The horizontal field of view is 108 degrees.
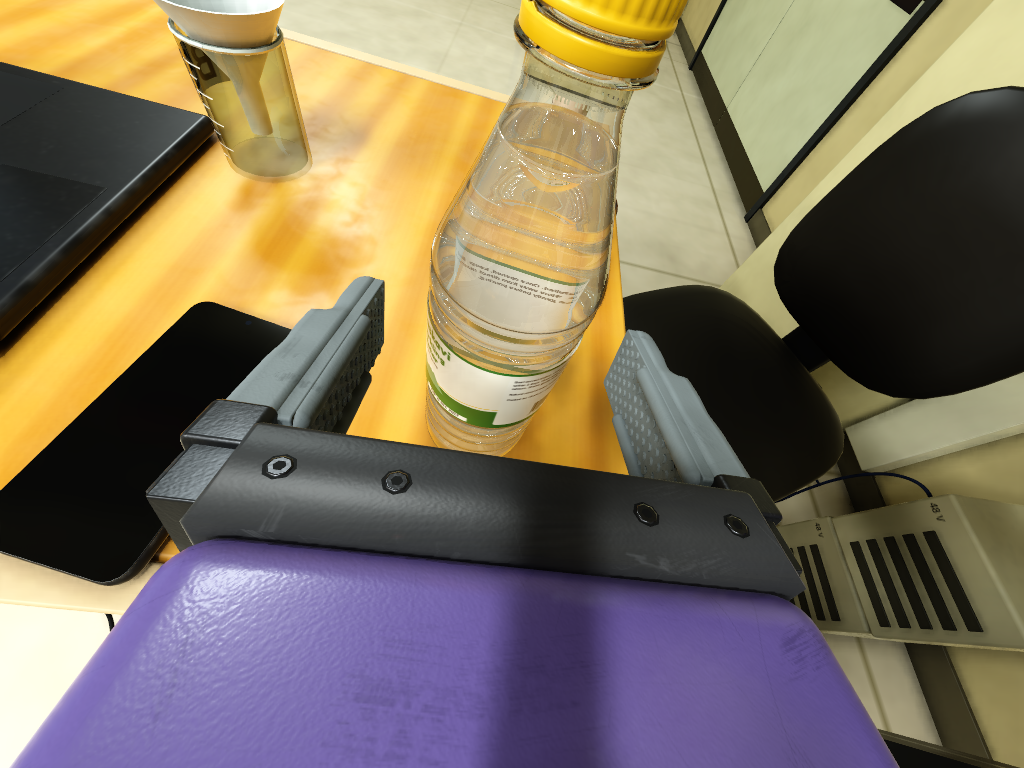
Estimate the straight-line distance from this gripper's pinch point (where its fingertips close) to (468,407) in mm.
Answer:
36

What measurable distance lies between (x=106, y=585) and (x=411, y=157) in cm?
38.8

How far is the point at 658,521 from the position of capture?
0.214 feet

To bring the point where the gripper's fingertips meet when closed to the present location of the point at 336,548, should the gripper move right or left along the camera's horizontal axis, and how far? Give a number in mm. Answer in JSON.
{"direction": "left", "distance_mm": 22}

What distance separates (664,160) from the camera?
7.095ft

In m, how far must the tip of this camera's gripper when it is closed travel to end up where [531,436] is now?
0.11

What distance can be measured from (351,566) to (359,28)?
3.11 m

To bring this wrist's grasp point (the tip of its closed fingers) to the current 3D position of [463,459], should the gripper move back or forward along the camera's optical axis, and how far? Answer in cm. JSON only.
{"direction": "back", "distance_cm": 8.6}

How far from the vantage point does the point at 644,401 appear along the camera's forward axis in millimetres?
127

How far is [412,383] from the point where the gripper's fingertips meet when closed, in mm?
119

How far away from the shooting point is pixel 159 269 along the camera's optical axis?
0.25 m

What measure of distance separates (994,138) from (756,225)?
1.64 metres

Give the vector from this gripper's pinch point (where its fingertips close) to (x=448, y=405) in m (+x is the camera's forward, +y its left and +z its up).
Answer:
(0.019, 0.026, -0.030)

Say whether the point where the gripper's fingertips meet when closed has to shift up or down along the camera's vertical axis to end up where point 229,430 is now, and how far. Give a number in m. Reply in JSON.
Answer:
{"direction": "down", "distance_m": 0.028}

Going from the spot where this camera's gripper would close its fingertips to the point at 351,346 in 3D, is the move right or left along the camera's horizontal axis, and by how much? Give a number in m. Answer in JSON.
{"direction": "left", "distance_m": 0.042}

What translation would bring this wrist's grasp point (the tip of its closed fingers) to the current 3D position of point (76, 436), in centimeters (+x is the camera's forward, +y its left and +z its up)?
(3.5, 21.5, -4.6)

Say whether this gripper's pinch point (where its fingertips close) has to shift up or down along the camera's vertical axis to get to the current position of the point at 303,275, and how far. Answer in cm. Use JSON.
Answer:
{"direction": "up", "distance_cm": 6.0}

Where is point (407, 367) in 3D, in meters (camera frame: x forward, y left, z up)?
(0.256, 0.072, 0.011)

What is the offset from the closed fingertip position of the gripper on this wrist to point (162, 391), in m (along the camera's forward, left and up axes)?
(0.054, 0.190, -0.024)

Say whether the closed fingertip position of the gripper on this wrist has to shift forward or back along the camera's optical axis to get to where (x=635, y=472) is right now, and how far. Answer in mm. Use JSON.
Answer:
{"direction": "back", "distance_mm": 32}
